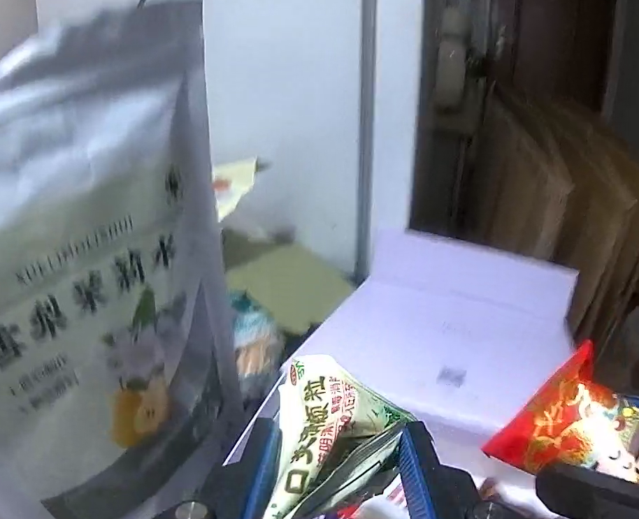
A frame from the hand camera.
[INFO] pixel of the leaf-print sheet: leaf-print sheet not found
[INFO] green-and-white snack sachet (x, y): (331, 435)
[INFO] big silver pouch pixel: (58, 281)
